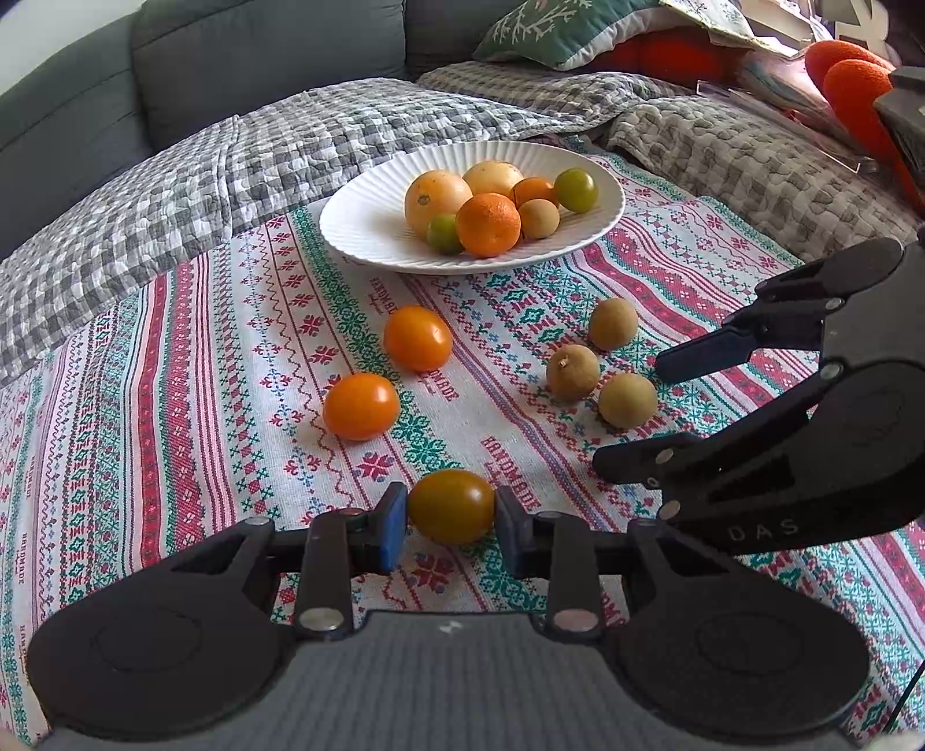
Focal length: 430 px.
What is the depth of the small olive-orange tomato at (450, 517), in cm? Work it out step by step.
Physical span: about 2.7 cm
Edges: (450, 469), (450, 546)
Apparent span = 546 - 469 = 77 px
Depth = focal length * physical span / apparent span = 430 * 2.7 / 77 = 15.1 cm
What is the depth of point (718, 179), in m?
0.314
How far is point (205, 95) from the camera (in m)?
0.589
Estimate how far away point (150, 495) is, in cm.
19.0
